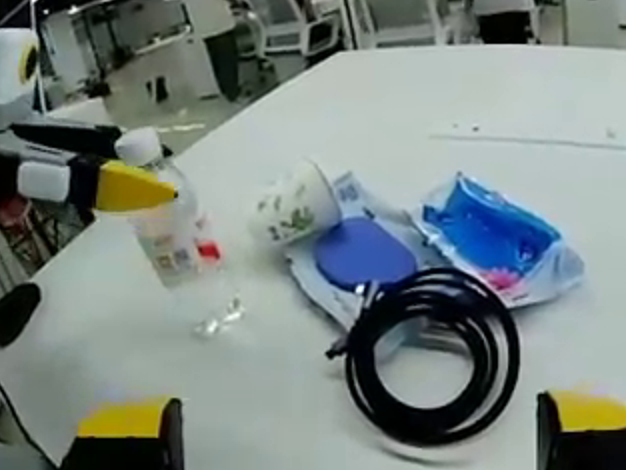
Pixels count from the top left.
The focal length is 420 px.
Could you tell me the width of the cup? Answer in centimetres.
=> 8cm
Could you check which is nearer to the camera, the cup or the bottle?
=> the bottle
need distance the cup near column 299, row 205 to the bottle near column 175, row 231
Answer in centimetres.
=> 13cm
